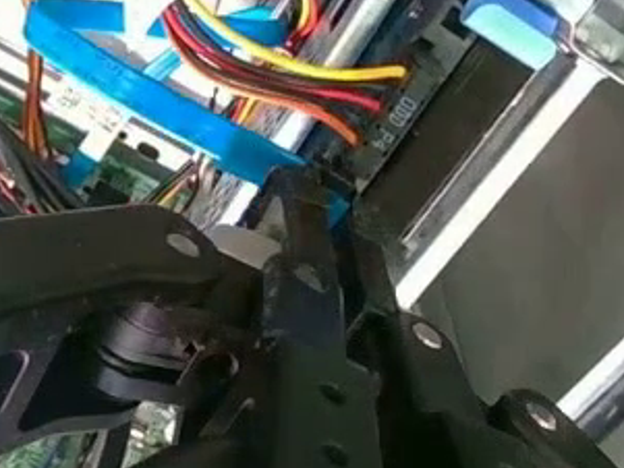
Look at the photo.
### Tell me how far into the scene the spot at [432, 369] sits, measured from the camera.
Around 12.0 centimeters.

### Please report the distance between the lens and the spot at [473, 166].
Around 16.5 centimeters.

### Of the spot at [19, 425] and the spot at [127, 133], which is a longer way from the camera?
The spot at [127, 133].

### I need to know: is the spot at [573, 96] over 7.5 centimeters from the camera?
Yes.

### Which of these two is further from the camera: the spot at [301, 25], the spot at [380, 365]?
The spot at [301, 25].

